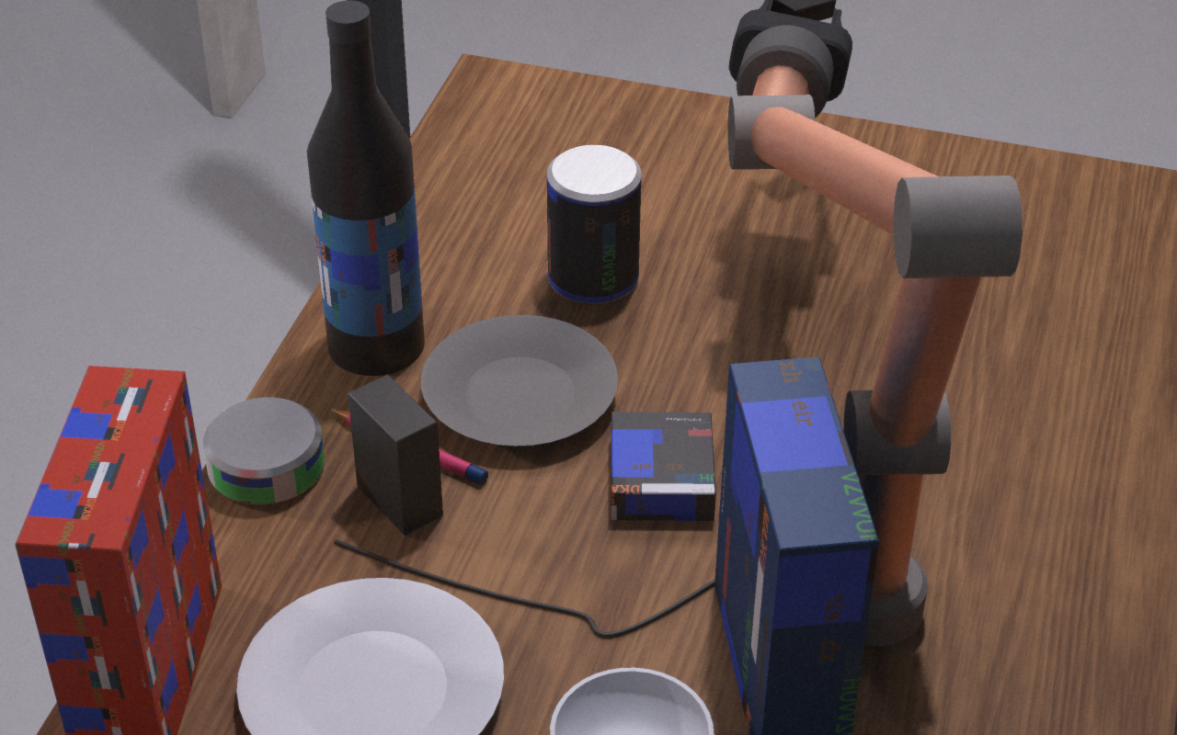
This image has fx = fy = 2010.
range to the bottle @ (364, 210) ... 4.8 feet
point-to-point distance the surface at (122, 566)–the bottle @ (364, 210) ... 1.3 feet
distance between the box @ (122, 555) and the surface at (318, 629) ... 0.8 feet
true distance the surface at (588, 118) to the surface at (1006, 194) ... 2.7 feet
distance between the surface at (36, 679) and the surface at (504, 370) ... 3.9 feet
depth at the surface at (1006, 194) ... 3.5 feet
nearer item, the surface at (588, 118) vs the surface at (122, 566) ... The surface at (122, 566)
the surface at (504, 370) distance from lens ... 5.1 feet
